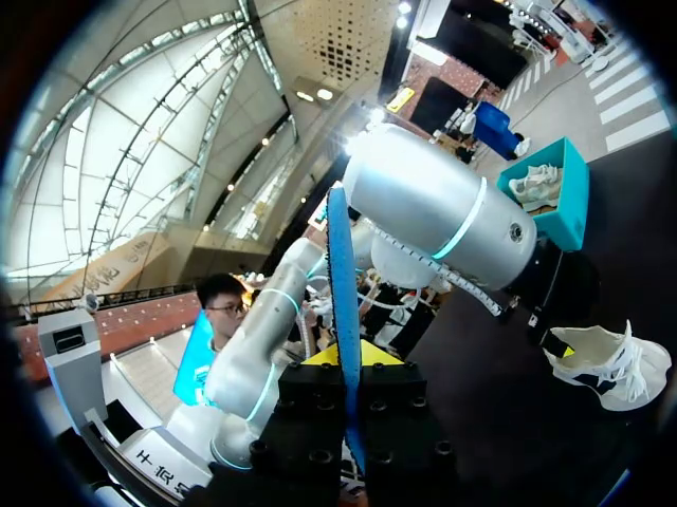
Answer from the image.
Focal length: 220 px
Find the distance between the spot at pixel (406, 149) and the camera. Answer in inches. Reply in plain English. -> Looking through the camera, the spot at pixel (406, 149) is about 6.6 inches away.
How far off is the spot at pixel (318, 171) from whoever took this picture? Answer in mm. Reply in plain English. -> In this image, the depth of the spot at pixel (318, 171) is roughly 7002 millimeters.
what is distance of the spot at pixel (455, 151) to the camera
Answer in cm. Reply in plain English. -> The estimated depth of the spot at pixel (455, 151) from the camera is 439.0 centimeters.
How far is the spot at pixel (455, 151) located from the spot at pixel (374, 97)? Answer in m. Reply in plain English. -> A straight line from the spot at pixel (455, 151) to the spot at pixel (374, 97) would be 3.122 meters long.
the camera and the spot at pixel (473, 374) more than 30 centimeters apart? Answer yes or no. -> yes
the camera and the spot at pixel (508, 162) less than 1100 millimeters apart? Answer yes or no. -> no
